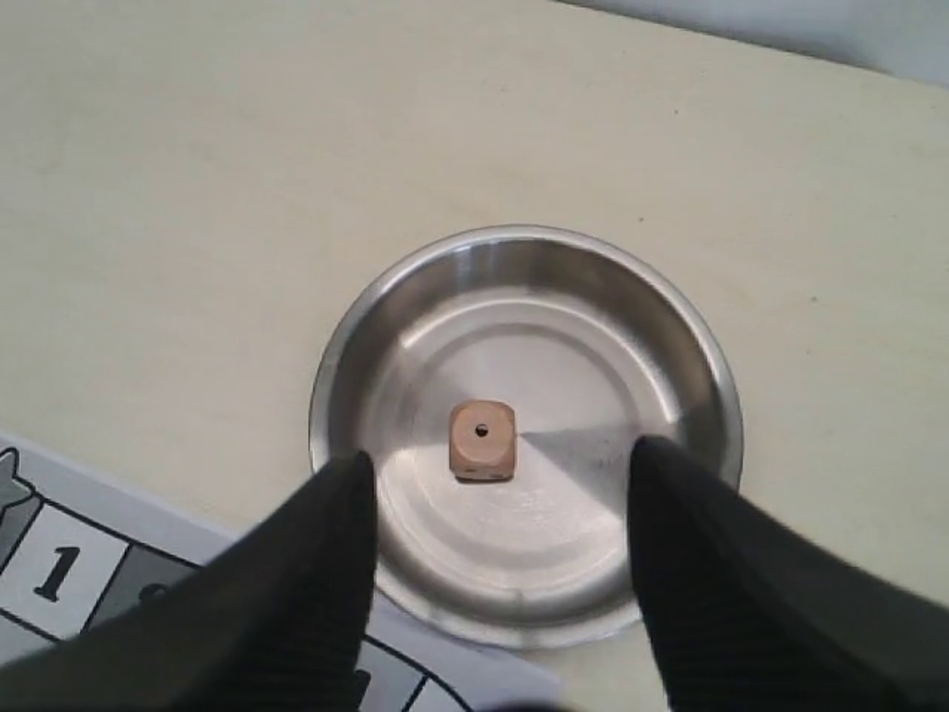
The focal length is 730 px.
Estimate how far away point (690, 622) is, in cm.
9.1
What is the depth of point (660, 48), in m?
0.44
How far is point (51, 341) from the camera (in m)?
0.36
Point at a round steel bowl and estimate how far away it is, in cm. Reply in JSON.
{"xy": [593, 586], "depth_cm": 31.2}
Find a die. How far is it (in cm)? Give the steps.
Location: (481, 441)
Opposite edges: (482, 401), (482, 482)
Size in pixels = 482 − 401 = 81 px
Actual size ≈ 3.7 cm
Distance = focal length × actual size ÷ size in pixels = 730 × 3.7 ÷ 81 = 33.3 cm
